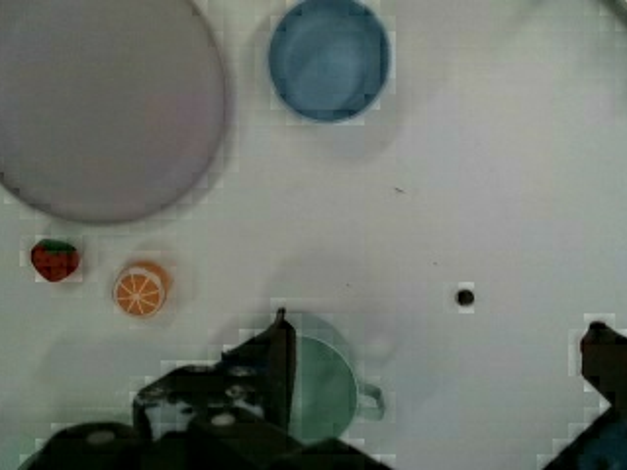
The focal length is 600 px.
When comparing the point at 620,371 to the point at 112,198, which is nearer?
the point at 620,371

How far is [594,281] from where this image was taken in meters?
0.56

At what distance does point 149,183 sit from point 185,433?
0.47m

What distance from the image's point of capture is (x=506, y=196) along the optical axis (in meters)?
0.57

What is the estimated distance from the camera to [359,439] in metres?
0.55

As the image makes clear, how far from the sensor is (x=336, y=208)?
0.57 metres

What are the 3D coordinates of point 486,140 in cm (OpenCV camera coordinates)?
(16.6, -9.1, 57.8)

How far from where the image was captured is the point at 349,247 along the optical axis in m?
0.57

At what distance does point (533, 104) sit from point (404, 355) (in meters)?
0.27

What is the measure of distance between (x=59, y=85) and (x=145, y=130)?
3.20 inches

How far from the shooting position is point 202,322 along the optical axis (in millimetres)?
561

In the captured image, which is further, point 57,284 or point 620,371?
point 57,284

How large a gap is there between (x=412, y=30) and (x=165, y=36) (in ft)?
0.76

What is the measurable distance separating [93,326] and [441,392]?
0.33 m

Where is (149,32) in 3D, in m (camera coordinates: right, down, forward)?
(-0.141, -0.175, 0.522)

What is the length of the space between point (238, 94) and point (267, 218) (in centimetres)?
11.9

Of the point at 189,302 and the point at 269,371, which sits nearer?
the point at 269,371

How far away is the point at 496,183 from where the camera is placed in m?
0.57

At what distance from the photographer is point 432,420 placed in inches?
21.62

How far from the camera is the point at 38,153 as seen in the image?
1.770ft

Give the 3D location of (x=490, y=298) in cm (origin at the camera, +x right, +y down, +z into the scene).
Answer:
(16.5, 5.9, 56.1)
